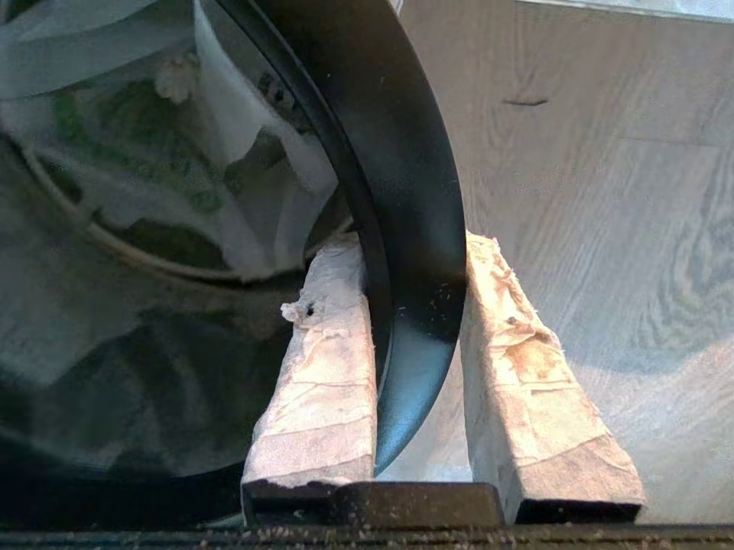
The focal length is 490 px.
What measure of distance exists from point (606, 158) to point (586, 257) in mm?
137

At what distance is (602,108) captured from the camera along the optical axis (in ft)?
1.795

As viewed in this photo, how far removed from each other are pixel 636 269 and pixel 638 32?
0.992 ft

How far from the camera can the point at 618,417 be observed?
809 mm

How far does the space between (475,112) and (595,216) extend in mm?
211

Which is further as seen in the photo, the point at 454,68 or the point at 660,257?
the point at 660,257

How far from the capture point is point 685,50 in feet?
1.695

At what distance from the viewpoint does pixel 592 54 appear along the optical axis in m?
0.517

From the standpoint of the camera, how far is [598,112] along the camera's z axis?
54.9 cm

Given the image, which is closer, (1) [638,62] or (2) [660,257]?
(1) [638,62]

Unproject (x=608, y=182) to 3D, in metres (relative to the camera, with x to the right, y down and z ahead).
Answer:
(0.292, -0.112, 0.595)

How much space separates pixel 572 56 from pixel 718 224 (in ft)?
1.013

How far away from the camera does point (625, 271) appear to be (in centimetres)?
66.5

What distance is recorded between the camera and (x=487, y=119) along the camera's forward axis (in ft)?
1.807

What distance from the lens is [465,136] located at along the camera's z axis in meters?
0.561

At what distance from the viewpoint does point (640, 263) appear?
659 mm

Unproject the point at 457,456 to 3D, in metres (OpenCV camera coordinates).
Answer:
(0.160, 0.322, 0.870)

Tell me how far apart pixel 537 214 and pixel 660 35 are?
224 millimetres

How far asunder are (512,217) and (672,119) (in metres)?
0.204

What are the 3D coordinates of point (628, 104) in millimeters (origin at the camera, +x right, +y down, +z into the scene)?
(291, -190, 545)
